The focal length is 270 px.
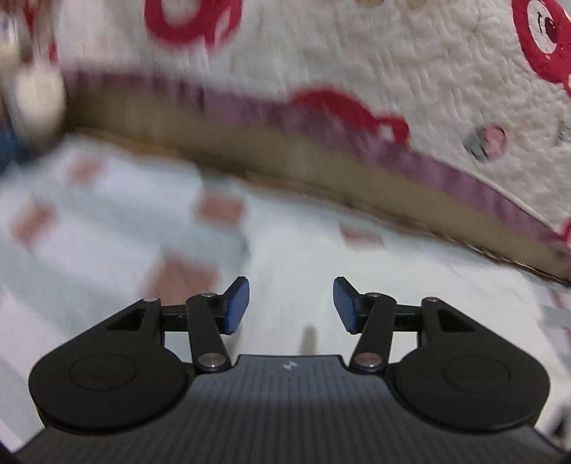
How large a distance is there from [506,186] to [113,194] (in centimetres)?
62.4

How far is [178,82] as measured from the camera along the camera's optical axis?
1.143 feet

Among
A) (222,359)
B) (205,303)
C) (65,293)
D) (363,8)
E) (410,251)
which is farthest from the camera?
(410,251)

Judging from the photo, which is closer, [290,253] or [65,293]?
[65,293]

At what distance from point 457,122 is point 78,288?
52.0 cm

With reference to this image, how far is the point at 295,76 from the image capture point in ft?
1.071

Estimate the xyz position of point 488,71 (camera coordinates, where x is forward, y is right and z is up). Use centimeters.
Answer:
(25.9, 28.8, 21.1)

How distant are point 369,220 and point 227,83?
0.291m

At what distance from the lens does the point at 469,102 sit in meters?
0.296

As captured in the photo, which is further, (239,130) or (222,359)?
(239,130)

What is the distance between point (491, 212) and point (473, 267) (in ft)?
0.361

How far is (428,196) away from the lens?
0.396 meters

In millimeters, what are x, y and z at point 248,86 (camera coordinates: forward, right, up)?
(336, -54, 181)

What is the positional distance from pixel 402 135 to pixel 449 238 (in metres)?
0.207

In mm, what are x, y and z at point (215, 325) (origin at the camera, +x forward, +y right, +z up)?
(79, -23, -35)

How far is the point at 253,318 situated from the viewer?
23.8cm

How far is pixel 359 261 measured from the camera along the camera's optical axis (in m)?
0.327

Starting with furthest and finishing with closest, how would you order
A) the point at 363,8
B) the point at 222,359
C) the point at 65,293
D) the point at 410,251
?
the point at 410,251
the point at 363,8
the point at 65,293
the point at 222,359

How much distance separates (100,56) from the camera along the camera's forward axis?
31.8 cm

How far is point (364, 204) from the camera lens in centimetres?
42.7

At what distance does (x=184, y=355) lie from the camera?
0.184m

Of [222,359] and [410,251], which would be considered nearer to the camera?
[222,359]

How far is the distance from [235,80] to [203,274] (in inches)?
10.20
